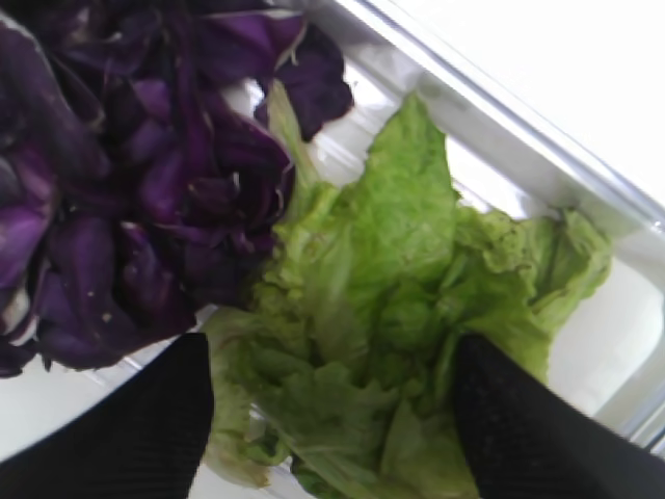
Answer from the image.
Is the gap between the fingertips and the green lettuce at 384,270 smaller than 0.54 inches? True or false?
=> False.
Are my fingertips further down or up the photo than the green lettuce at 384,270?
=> Down.
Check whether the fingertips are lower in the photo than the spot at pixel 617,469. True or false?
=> False.
